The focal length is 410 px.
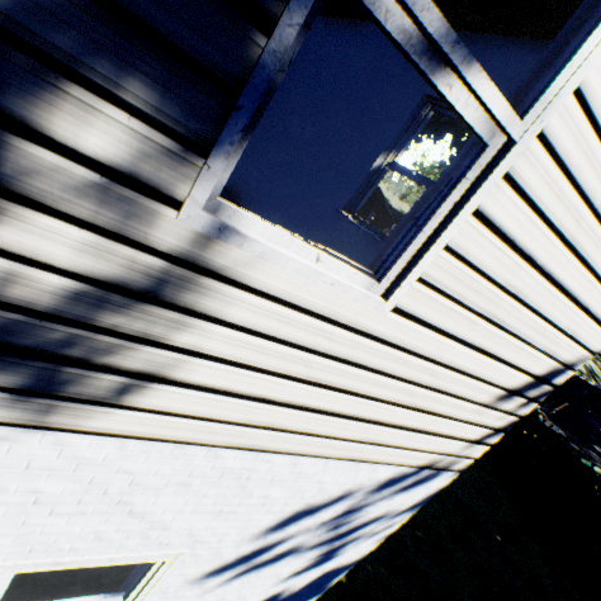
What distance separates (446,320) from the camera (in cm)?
209

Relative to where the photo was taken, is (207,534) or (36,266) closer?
(36,266)

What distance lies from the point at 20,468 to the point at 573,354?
3.31m

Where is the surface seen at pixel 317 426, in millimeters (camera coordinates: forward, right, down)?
(2170, 86, 694)

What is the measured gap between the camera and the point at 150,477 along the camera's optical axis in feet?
6.05

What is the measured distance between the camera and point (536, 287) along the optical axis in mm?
2243

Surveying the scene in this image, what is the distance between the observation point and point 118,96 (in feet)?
3.28

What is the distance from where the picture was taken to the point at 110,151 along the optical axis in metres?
1.05

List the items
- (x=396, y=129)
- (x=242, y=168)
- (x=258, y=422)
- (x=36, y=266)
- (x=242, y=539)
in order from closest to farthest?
(x=36, y=266) → (x=258, y=422) → (x=242, y=539) → (x=396, y=129) → (x=242, y=168)

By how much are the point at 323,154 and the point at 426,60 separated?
15.9ft

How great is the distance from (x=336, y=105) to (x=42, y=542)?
610cm

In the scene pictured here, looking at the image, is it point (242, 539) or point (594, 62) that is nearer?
point (594, 62)

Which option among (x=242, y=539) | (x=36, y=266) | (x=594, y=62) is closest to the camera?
(x=36, y=266)

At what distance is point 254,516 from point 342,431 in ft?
2.75

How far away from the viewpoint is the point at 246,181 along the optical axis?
756 centimetres

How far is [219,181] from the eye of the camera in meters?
1.26

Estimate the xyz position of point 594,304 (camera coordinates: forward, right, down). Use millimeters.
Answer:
(2611, 1758, 44)

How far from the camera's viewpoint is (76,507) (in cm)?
175

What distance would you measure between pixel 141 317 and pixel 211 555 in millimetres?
2044

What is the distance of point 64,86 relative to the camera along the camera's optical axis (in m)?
0.94

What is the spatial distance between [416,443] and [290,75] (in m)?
6.87

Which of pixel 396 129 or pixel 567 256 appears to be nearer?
pixel 567 256

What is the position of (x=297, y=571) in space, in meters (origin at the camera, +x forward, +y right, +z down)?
(3.32, -0.03, 2.34)
